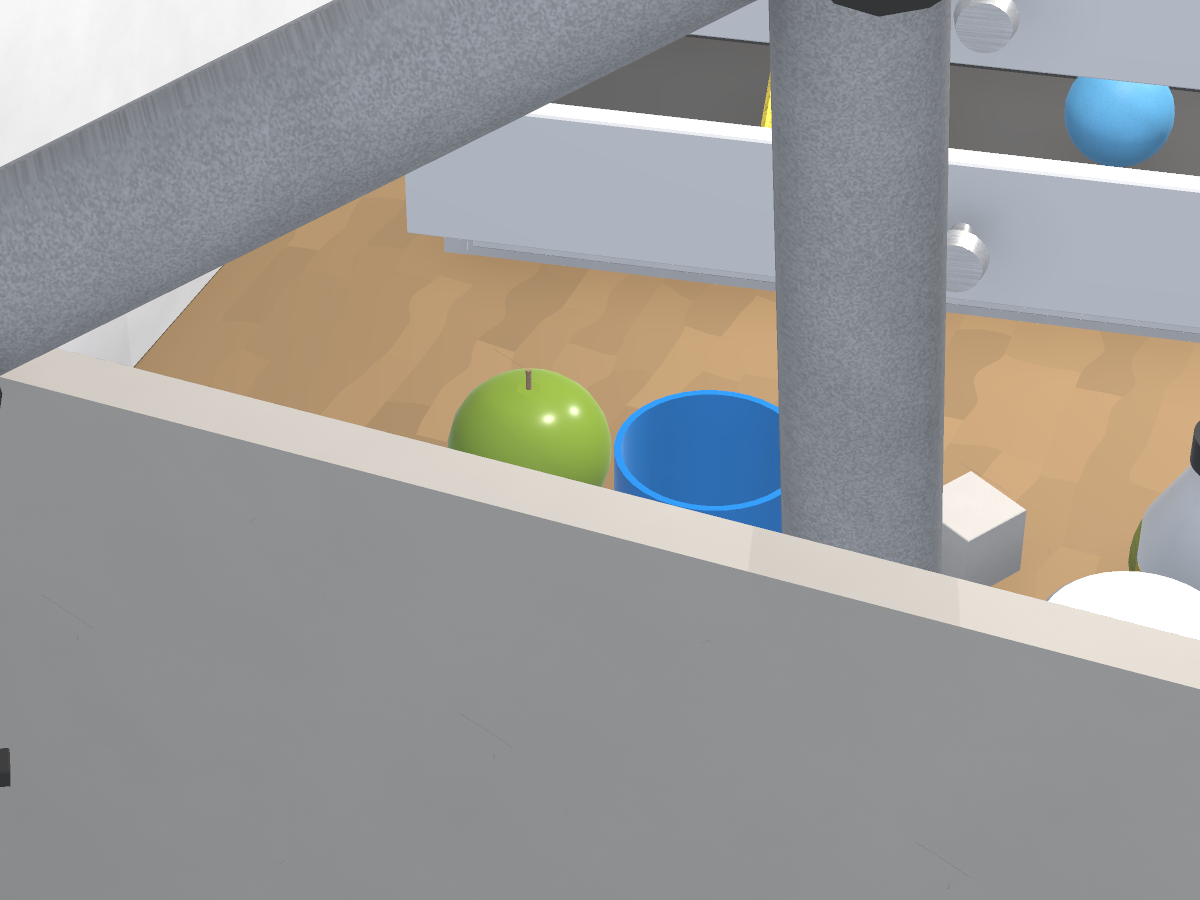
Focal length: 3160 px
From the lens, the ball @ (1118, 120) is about 4.7ft away.
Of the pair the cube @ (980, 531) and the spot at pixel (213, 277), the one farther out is the spot at pixel (213, 277).
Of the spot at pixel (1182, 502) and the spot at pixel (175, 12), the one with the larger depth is the spot at pixel (175, 12).
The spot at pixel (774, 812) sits 3.2ft from the camera.
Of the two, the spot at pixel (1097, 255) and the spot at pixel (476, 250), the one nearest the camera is the spot at pixel (1097, 255).
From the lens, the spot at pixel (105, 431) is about 3.2ft away.
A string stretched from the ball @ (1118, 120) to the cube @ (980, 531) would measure 0.7ft.
